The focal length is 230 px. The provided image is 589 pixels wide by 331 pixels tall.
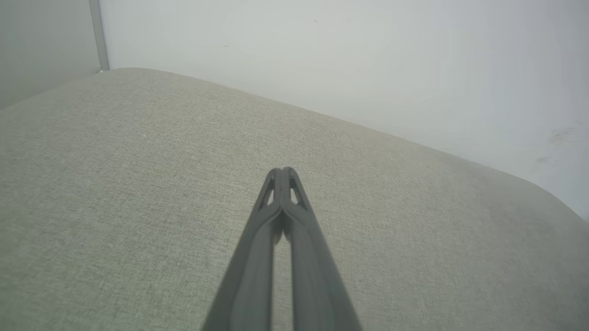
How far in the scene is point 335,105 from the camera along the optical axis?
671mm

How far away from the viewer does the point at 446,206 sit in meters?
0.321

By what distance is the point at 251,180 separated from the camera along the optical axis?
25.7 centimetres

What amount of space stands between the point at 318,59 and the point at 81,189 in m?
0.565

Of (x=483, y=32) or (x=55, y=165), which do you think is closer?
(x=55, y=165)

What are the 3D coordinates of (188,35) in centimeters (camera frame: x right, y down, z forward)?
(-29.0, -33.3, 59.7)

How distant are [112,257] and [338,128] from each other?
0.377m

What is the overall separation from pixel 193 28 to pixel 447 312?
2.450 ft

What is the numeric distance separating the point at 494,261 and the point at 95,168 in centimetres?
45.9

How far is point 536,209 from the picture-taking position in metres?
0.408

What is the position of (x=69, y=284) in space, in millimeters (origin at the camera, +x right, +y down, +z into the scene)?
(-158, 89, 146)

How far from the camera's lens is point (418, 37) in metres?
0.553

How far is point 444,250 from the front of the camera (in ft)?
0.838

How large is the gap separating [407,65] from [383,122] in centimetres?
17.1

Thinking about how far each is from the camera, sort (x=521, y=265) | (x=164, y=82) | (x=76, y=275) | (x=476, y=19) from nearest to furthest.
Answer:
1. (x=76, y=275)
2. (x=521, y=265)
3. (x=164, y=82)
4. (x=476, y=19)

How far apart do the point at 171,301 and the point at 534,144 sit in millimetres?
1016

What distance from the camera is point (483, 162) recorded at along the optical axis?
738mm

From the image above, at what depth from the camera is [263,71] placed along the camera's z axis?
63.4cm

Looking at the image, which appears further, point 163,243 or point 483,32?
point 483,32

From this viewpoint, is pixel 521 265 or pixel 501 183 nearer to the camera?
pixel 521 265

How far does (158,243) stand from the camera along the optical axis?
0.181 m

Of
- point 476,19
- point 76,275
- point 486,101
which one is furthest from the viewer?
point 486,101

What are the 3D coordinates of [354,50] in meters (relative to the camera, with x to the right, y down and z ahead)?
(0.154, -0.281, 0.584)
